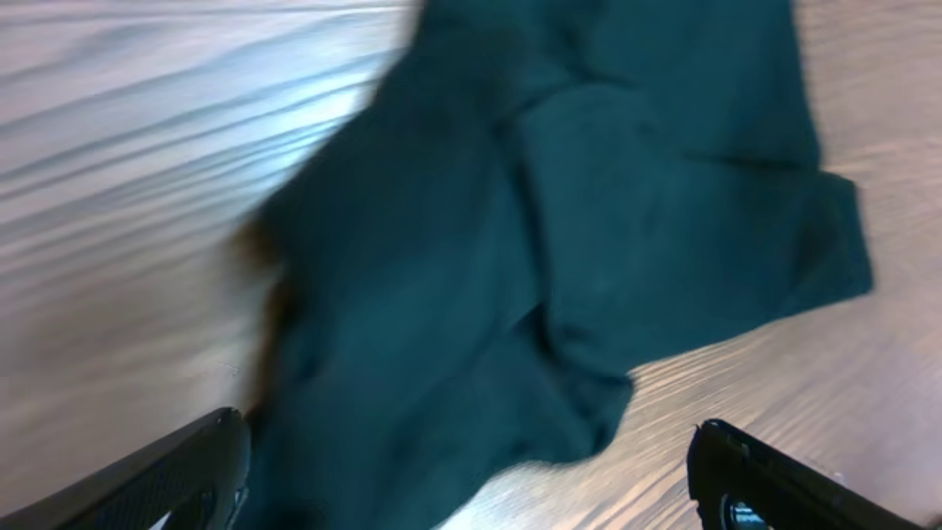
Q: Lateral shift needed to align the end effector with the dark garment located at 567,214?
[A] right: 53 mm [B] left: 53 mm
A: A
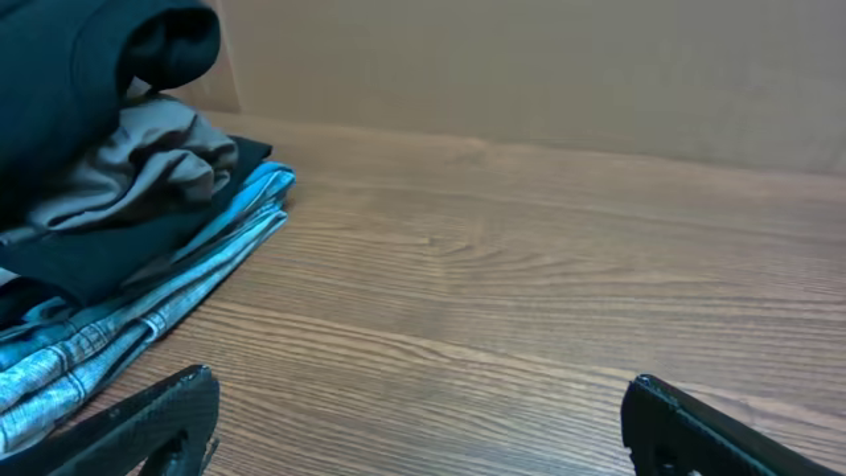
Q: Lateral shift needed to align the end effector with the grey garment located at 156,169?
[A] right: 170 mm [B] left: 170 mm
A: B
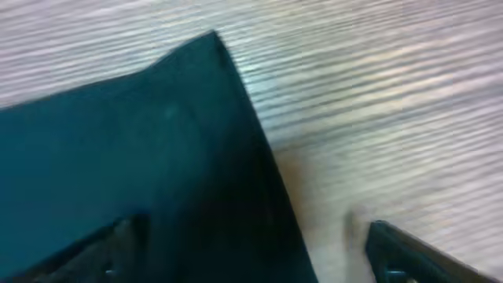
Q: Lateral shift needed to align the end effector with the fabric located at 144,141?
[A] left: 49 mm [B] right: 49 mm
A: A
